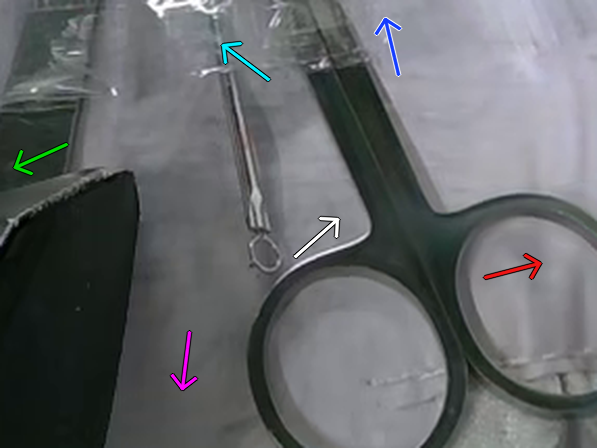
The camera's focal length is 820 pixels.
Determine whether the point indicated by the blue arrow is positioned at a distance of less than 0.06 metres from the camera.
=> no
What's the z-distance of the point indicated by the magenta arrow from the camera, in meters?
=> 0.099 metres
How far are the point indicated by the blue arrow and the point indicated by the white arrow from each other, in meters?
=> 0.037 metres
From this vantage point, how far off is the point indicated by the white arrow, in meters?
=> 0.109 metres
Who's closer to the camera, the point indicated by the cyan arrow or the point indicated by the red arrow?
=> the point indicated by the red arrow
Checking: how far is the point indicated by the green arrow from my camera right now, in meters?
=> 0.112 metres
